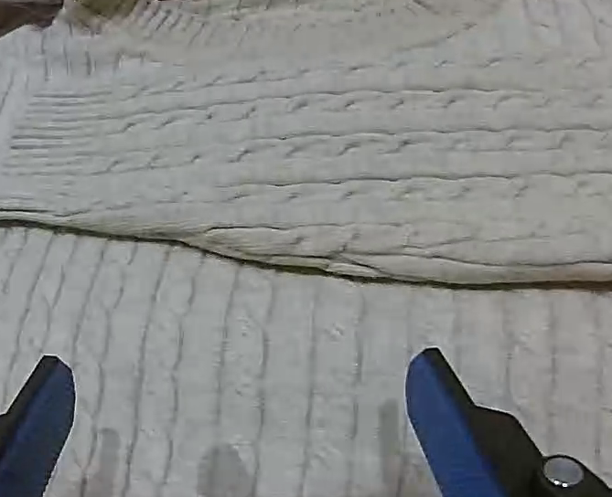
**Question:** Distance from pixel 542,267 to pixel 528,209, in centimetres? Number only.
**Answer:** 2.4

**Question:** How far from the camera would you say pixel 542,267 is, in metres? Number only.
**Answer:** 0.178

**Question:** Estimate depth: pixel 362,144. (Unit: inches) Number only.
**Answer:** 8.9

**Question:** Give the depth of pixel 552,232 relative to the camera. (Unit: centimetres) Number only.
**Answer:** 18.4

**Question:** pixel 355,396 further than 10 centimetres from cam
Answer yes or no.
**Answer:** yes

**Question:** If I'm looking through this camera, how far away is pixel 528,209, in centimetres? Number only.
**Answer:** 19.2

